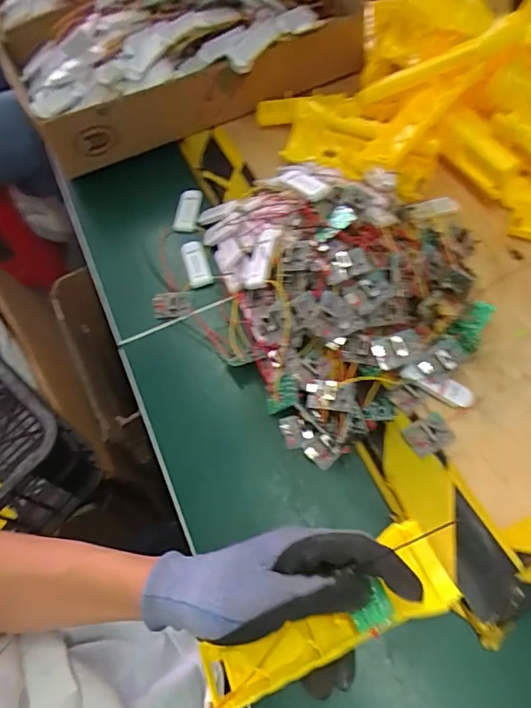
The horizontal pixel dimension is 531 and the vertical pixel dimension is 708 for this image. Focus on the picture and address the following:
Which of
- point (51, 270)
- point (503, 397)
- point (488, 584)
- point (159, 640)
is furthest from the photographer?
point (51, 270)

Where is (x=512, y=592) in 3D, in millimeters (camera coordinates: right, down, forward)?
(166, 160, 316)

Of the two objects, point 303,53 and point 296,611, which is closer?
point 296,611

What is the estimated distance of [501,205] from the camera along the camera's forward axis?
1.508 feet

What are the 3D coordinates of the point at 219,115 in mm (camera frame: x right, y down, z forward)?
(-54, -285, 560)

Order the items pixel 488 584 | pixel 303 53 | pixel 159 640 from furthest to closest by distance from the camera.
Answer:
1. pixel 303 53
2. pixel 159 640
3. pixel 488 584

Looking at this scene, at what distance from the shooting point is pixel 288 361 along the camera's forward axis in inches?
15.97

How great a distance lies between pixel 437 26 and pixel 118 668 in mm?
697

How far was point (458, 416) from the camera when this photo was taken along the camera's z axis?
0.379 metres

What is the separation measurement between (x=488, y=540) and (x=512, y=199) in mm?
319

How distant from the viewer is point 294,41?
1.644 feet

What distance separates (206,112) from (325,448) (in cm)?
41.4

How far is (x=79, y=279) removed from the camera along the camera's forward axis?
0.781m

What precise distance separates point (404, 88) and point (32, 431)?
2.031 feet

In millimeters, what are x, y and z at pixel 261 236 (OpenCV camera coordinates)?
(-4, -108, 431)

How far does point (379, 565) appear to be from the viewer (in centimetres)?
27.9

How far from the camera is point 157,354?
44.8 centimetres

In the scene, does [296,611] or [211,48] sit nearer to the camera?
[296,611]

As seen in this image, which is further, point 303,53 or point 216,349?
point 303,53

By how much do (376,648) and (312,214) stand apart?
336mm

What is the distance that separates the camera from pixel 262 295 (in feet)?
1.400

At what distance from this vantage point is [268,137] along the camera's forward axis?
0.587 metres

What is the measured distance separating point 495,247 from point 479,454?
20.8 centimetres
